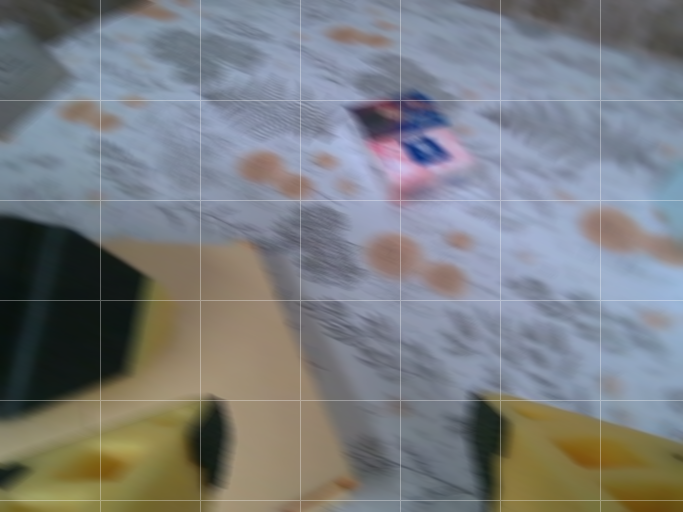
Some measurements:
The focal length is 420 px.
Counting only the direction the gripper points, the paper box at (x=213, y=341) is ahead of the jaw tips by 94 millimetres.
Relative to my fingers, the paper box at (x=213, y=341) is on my left.
